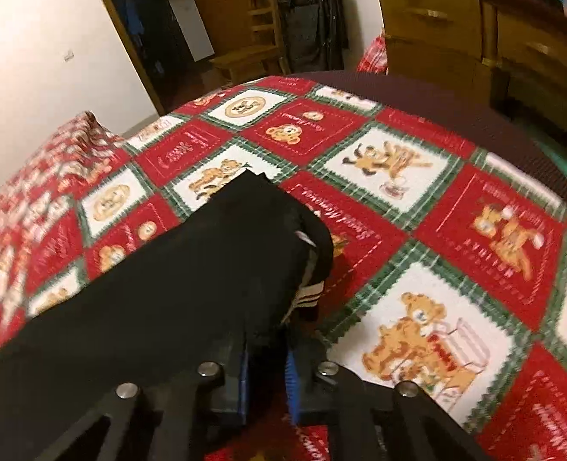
How much distance separates the camera from the spot at pixel (367, 83)?
~10.9 inches
what's the real distance the spot at pixel (83, 114) to the spot at pixel (373, 256)
~53.6 inches
What's the range from the camera to the spot at pixel (181, 53)?
~115.2 inches
